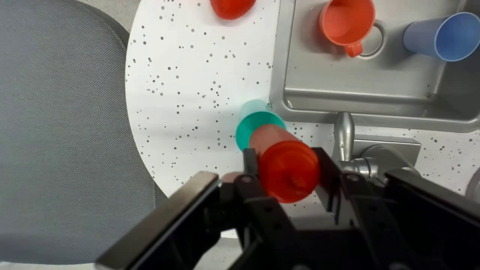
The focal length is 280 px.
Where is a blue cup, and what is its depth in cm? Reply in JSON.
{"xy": [444, 38], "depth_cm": 30.4}
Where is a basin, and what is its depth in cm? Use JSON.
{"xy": [400, 89], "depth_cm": 36.5}
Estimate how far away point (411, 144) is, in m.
0.303
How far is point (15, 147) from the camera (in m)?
0.438
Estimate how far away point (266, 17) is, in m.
0.279
